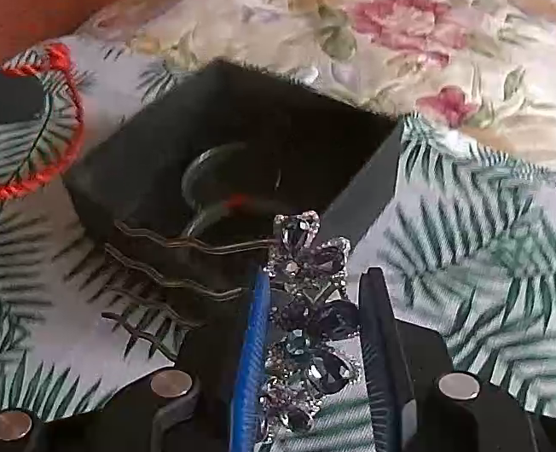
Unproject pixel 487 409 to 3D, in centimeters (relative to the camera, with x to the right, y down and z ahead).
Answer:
(3.2, 3.0, 7.4)

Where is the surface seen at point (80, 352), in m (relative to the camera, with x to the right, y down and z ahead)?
(-0.099, 0.065, 0.246)

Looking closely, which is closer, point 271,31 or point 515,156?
point 515,156

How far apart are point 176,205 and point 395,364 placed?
0.743 feet

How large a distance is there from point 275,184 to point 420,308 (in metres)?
0.105

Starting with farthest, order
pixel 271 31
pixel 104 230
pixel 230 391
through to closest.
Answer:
pixel 271 31 > pixel 104 230 > pixel 230 391

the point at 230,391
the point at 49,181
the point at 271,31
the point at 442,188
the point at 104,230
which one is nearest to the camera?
the point at 230,391

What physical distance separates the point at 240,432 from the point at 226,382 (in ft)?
0.033

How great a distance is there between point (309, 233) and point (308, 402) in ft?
0.156

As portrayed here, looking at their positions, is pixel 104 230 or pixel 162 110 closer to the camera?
pixel 104 230

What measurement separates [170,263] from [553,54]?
968 millimetres

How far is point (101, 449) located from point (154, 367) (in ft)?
0.584

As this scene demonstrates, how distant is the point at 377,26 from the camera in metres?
0.982

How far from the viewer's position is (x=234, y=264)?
0.738ft

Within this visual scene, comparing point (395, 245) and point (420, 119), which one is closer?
point (395, 245)

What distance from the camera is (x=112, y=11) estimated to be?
3.242 ft

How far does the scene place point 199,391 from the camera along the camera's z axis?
3.31 inches

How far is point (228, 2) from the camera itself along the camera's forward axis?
3.351 ft

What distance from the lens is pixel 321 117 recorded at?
28.1 centimetres

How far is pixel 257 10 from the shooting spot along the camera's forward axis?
1.018m

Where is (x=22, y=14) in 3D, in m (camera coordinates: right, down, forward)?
(-0.541, -0.418, 0.938)

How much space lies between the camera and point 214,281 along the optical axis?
0.206m

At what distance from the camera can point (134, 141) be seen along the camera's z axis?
0.921 feet
